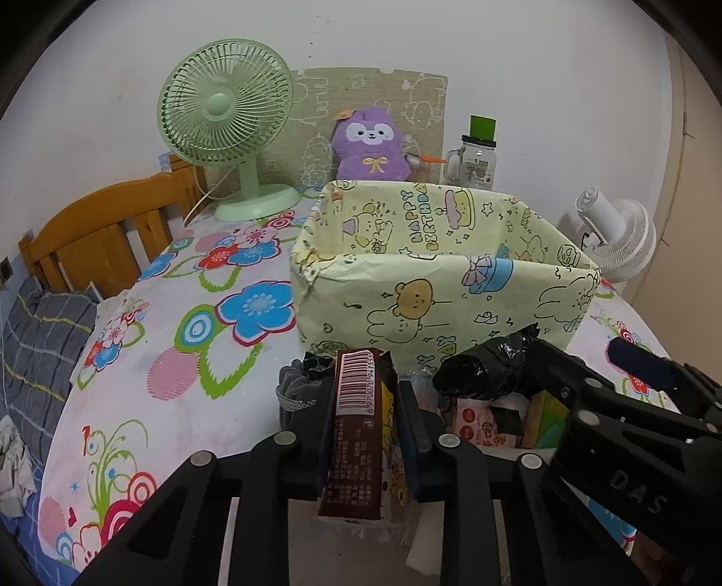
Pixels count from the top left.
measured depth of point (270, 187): 0.50 m
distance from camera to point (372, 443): 0.08 m
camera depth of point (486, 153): 0.43 m
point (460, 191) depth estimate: 0.24 m
